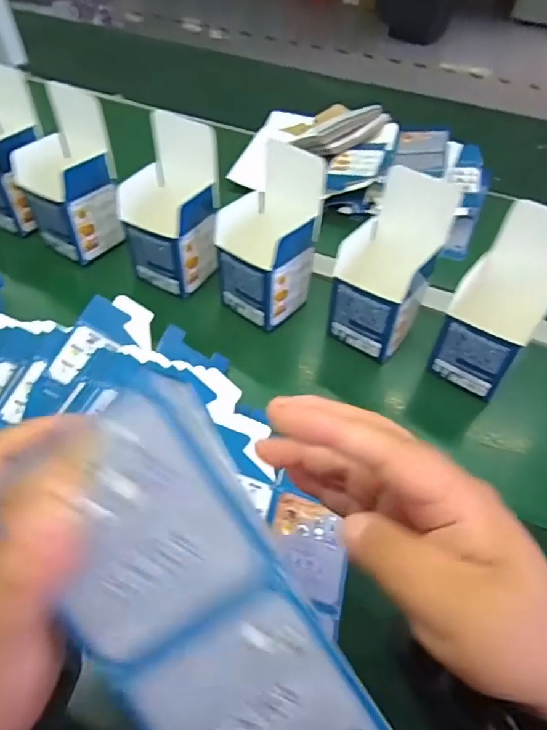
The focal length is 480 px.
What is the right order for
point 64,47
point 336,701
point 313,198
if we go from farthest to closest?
point 64,47, point 313,198, point 336,701

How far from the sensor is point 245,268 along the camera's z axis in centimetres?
55.9

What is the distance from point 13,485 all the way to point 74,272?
21.14 inches

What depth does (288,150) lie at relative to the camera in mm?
538

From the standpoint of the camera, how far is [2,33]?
0.980 m

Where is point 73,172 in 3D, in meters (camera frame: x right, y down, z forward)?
(-0.239, -0.229, 0.596)

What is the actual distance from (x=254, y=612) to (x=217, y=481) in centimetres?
5.1

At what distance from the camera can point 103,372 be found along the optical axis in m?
0.456

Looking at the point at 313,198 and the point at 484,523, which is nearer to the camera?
the point at 484,523

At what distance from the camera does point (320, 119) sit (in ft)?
3.019

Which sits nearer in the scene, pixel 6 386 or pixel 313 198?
pixel 6 386

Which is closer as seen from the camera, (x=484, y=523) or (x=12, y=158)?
(x=484, y=523)

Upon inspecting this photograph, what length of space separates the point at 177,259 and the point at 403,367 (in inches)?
12.56

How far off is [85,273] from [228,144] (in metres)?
0.304

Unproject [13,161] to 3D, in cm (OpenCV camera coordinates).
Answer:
(-32.4, -25.1, 62.2)

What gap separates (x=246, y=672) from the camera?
175 millimetres

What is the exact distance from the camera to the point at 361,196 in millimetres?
725

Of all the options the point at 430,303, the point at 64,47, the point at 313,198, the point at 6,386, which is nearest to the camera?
the point at 6,386

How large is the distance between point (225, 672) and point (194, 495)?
2.76 inches

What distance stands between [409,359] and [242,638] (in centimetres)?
50.7

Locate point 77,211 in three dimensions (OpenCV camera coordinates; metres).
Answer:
(-0.246, -0.192, 0.623)

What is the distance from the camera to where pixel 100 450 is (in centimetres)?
17.7

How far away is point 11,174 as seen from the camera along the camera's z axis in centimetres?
63.6
